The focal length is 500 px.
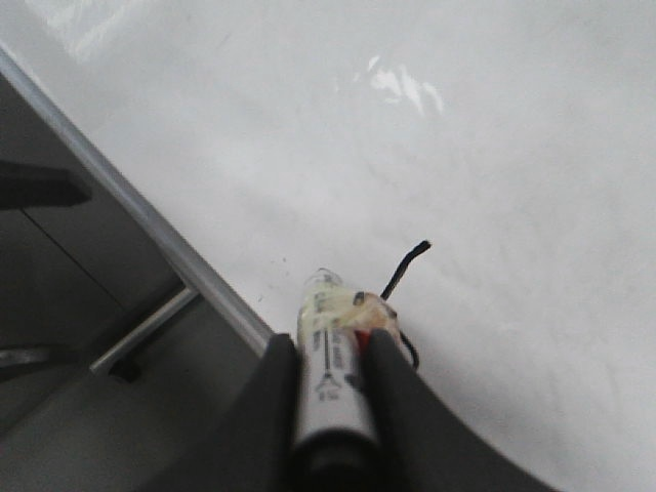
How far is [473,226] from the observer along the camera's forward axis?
211 millimetres

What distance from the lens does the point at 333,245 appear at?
0.846 ft

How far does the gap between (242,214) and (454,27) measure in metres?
0.157

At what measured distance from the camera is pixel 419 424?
76 mm

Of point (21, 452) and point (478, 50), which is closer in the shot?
point (478, 50)

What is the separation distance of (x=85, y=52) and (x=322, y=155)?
25.5cm

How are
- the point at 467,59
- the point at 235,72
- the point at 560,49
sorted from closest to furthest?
the point at 560,49
the point at 467,59
the point at 235,72

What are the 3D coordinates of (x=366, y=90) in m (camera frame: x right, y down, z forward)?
(0.016, -0.068, 0.236)

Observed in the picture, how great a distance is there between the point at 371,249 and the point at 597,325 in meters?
0.101

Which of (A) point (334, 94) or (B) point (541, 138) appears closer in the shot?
(B) point (541, 138)

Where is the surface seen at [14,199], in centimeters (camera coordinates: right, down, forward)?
(-10.9, -1.2, 17.4)

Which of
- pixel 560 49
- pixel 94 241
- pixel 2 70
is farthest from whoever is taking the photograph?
pixel 94 241

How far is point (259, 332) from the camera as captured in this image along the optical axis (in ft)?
0.979

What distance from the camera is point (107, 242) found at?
104.3 centimetres

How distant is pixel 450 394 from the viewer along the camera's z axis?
0.226m

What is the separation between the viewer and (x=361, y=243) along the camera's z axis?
247 mm

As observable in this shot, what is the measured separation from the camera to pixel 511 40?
193mm

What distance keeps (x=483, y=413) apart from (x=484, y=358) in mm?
25

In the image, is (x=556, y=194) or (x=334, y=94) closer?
(x=556, y=194)

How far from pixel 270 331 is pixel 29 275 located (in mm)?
863

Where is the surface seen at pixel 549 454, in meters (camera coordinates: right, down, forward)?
(0.087, 0.087, 0.202)

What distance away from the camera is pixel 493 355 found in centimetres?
21.2

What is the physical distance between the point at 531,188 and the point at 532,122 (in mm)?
25
